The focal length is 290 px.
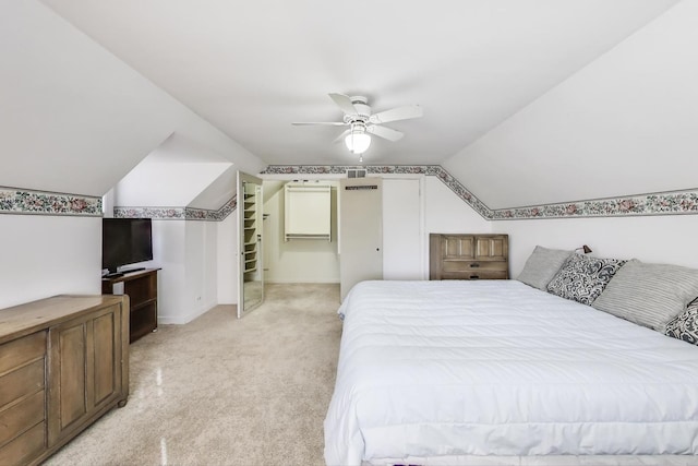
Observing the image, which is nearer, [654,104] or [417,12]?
[417,12]

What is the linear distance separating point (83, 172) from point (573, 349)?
3331mm

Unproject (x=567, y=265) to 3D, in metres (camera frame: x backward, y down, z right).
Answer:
(-2.69, 0.30, 2.01)

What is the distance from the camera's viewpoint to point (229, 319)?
3.97m

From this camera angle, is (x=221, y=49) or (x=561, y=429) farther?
(x=221, y=49)

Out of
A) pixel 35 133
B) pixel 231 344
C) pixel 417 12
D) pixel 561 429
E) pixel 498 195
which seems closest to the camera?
pixel 561 429

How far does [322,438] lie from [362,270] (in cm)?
305

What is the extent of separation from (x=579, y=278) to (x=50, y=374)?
3.62 metres

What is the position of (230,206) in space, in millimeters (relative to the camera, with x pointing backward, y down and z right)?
(-4676, -418, -1888)

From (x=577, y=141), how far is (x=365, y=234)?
2.94 meters

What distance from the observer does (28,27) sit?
1.34 m

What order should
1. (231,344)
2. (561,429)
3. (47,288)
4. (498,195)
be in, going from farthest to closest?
(498,195) → (231,344) → (47,288) → (561,429)

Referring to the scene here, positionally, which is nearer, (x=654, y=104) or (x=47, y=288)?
(x=654, y=104)

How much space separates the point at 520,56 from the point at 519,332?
1.64 metres

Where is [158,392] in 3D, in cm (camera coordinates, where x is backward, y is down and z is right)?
(-225, 122, -146)

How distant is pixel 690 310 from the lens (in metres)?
1.62

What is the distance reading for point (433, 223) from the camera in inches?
192

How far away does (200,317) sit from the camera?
13.4ft

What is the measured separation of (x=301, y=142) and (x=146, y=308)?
8.77ft

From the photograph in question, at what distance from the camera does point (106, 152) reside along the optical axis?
2184 millimetres

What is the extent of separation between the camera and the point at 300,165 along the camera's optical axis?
476cm

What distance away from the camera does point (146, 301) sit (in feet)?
11.1

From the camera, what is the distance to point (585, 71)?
1862 mm
